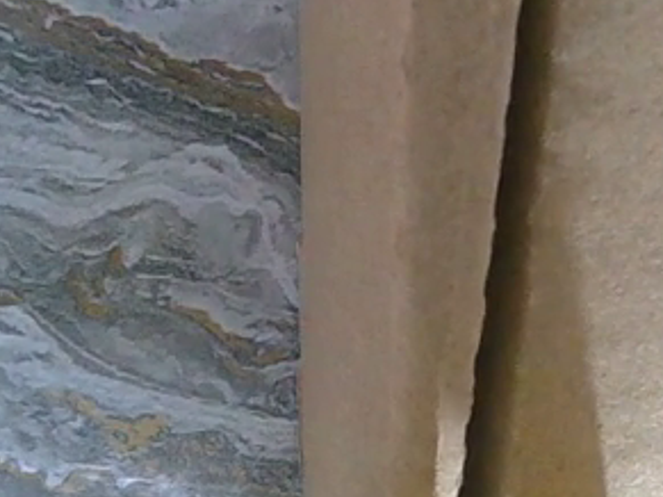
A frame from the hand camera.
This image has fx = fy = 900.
Prompt: From the viewpoint of this shot, is pixel (648, 39) under 3.2 cm away?
Response: No.

Prompt: Between pixel (436, 409) and pixel (30, 153), what's closest to the camera?
Response: Pixel (436, 409).

Prompt: Looking at this photo, is pixel (103, 197) or pixel (541, 53) farther from where the picture was taken?
Response: Pixel (103, 197).

Prompt: Which of the two, pixel (509, 324) or pixel (290, 450), is further from the camera?
Response: Pixel (290, 450).

Prompt: For the log: distance between pixel (509, 324) and pixel (30, 153)?
Response: 6 cm.

